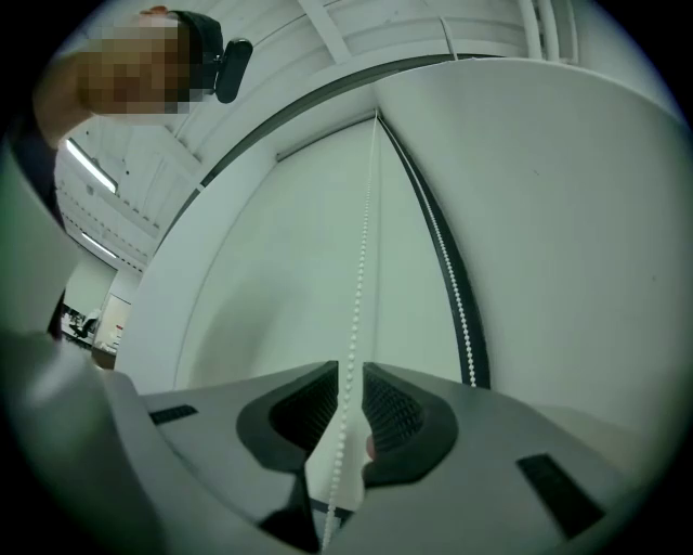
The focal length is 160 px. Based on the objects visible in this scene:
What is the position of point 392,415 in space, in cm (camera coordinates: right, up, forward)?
(2.3, -7.2, 6.9)

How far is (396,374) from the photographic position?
80 mm

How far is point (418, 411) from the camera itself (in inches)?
1.99

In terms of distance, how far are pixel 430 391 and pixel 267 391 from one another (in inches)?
2.76

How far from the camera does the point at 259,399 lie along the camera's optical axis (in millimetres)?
51

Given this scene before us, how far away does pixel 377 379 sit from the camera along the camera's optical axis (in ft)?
0.27

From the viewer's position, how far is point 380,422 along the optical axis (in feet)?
0.26

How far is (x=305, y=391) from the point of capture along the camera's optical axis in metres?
0.07

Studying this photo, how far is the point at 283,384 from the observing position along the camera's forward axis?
0.07 metres

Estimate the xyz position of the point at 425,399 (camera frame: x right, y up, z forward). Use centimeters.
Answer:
(3.2, -5.0, 5.4)

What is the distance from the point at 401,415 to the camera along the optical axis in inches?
2.44

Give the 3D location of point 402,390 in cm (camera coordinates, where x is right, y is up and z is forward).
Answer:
(2.5, -5.1, 6.3)

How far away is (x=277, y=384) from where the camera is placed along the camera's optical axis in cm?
6.5
